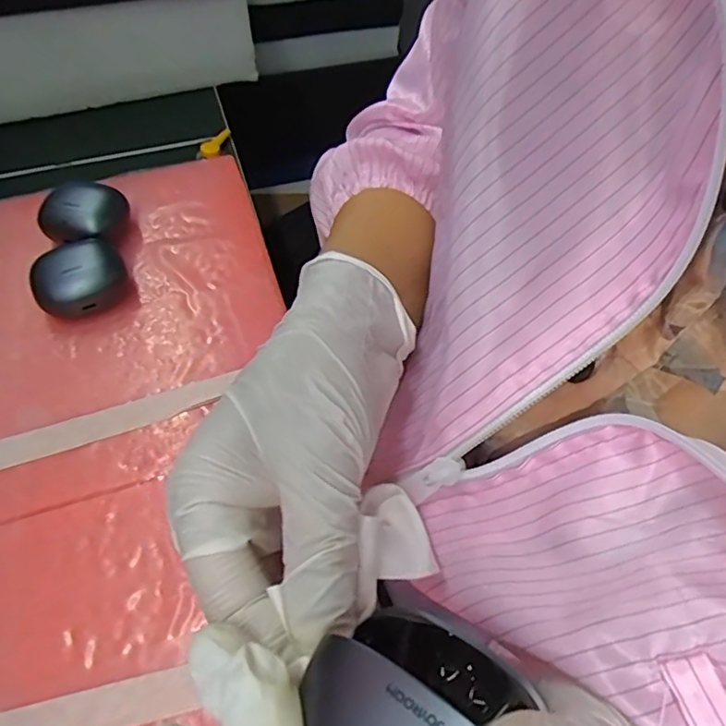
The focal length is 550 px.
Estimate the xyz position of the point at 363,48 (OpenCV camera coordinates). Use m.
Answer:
(0.001, -0.741, 1.305)

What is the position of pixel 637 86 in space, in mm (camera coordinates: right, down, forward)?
(84, -84, 169)

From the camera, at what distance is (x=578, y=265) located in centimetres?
18.0

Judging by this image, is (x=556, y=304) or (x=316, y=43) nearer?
(x=556, y=304)

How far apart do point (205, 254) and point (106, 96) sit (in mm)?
227

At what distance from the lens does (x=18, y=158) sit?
444mm

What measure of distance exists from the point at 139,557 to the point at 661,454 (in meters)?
0.244

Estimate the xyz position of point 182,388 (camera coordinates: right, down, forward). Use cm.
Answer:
(-10.9, 1.5, 33.4)

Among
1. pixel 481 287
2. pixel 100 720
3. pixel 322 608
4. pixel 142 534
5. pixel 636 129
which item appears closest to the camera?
pixel 322 608

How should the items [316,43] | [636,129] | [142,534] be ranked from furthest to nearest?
1. [316,43]
2. [142,534]
3. [636,129]

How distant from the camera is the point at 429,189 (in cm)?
28.5

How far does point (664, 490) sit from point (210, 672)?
0.134 metres

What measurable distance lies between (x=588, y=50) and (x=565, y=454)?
130mm

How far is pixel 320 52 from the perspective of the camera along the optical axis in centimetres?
122.6

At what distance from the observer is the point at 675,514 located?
15.8 centimetres

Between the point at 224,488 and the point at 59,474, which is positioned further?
the point at 59,474

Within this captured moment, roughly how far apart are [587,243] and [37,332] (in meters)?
0.332

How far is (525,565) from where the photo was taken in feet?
0.559

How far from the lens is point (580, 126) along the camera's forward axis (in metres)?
0.182

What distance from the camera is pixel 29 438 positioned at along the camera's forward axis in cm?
31.4

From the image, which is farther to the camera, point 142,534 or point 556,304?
point 142,534

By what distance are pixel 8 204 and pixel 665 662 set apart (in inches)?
18.79

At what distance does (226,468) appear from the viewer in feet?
0.547
